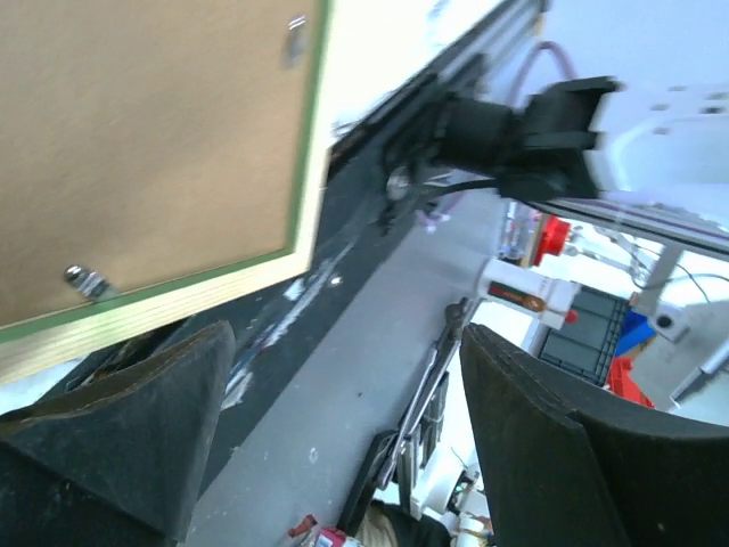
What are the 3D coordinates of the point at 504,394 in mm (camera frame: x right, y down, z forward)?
(32, 27, 103)

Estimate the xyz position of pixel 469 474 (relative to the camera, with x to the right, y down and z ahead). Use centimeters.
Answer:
(21.5, 41.0, 93.1)

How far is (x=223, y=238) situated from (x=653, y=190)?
287 mm

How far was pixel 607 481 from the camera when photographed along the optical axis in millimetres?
60

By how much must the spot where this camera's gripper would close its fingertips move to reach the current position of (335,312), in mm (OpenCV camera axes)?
(-20, 9, 214)

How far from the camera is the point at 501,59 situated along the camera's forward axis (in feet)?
1.68

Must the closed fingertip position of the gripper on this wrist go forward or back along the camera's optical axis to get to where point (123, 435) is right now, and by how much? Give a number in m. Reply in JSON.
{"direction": "back", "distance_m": 0.068}

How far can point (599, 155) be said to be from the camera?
0.31m

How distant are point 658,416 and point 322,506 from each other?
510 millimetres

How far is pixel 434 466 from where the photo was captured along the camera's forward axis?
0.95 m

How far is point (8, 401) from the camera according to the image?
160 millimetres

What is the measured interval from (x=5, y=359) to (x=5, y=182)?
0.06 metres

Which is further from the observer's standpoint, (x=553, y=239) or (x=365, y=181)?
(x=553, y=239)

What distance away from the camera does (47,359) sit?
5.97 inches

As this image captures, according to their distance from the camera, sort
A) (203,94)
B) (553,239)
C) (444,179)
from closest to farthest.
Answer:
(203,94) < (444,179) < (553,239)

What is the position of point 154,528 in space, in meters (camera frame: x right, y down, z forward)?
(-0.045, 0.053, 0.093)

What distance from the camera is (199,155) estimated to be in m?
0.18

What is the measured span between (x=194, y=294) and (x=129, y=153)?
66 mm

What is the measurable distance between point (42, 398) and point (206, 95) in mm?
135

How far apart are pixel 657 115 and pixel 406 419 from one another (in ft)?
1.66

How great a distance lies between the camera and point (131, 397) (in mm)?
86

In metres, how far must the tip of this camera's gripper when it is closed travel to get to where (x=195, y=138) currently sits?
0.10

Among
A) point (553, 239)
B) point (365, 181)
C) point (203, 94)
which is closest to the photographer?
point (203, 94)

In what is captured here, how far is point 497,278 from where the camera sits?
31.99 inches

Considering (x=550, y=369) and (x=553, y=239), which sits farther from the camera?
(x=553, y=239)

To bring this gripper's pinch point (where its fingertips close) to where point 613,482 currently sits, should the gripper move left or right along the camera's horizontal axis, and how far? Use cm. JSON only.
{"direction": "right", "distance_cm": 3.9}

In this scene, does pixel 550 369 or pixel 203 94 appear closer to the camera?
pixel 550 369
